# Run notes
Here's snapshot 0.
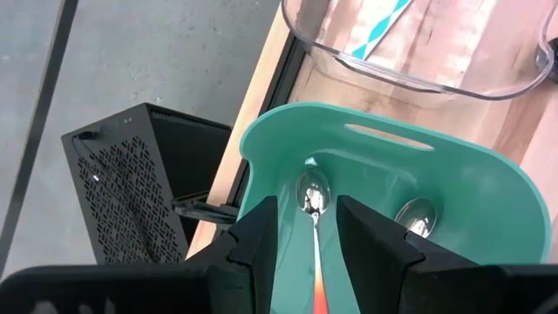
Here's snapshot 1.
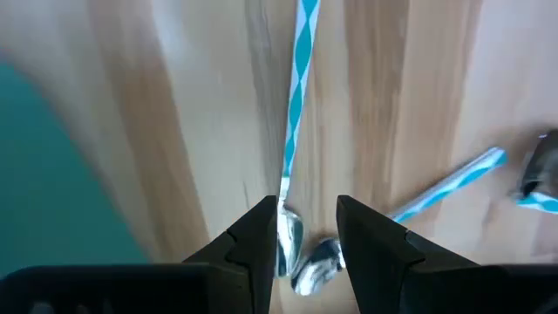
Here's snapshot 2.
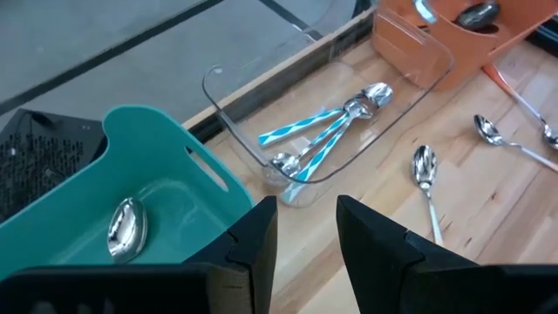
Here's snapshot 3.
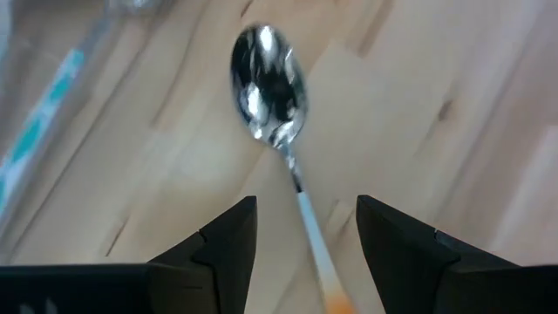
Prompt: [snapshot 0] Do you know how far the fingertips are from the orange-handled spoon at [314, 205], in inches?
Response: 6.7 inches.

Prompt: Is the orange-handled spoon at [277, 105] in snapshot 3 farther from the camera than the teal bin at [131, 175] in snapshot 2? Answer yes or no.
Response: No.

